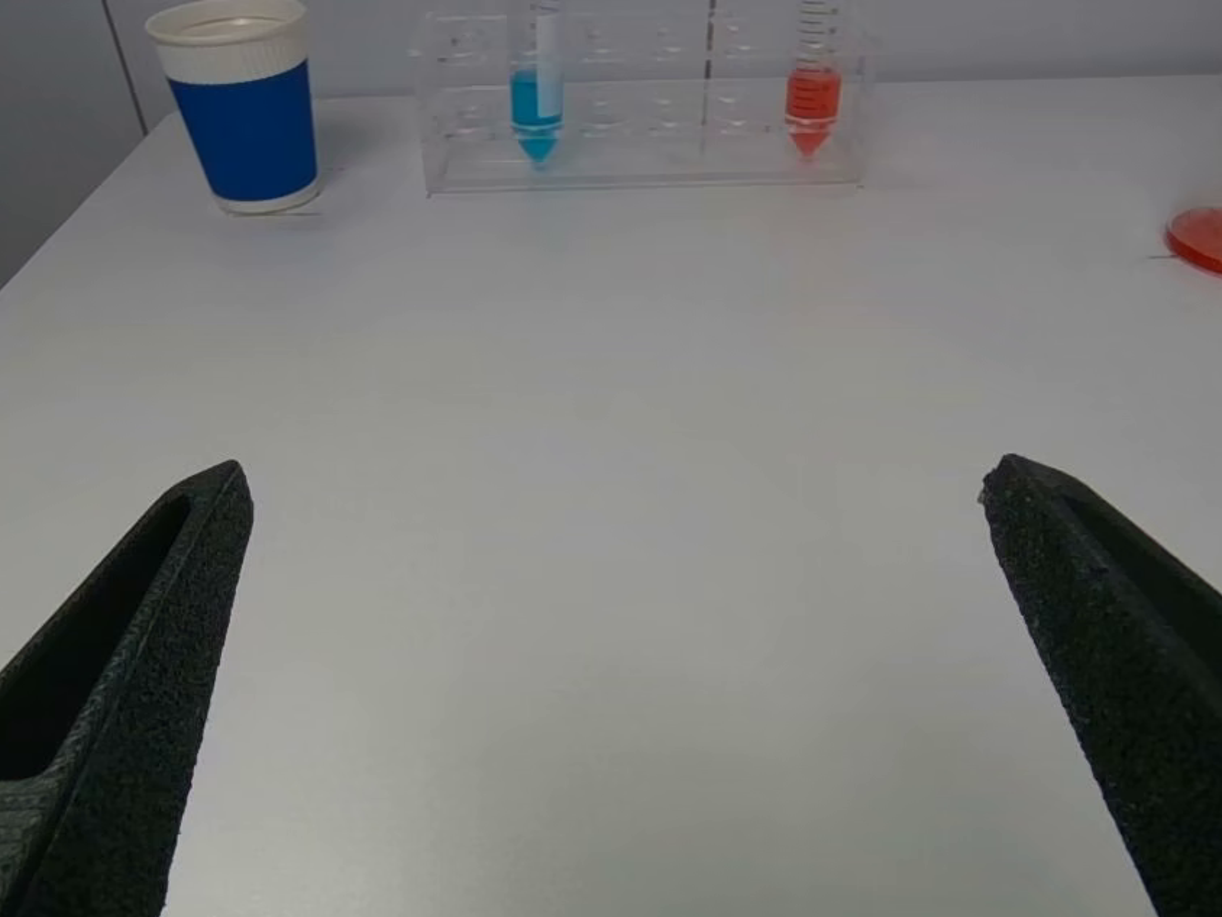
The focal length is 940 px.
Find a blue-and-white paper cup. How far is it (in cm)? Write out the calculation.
Position in the image: (239, 91)
Edges: (182, 110), (310, 101)
Size in the image = sqrt((310 - 182)^2 + (110 - 101)^2) = 128 px
Actual size: about 6.3 cm
Distance from the camera = focal length * actual size / size in the image = 940 * 6.3 / 128 = 46.3 cm
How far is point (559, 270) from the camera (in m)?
0.448
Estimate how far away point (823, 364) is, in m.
0.379
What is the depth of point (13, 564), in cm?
30.7
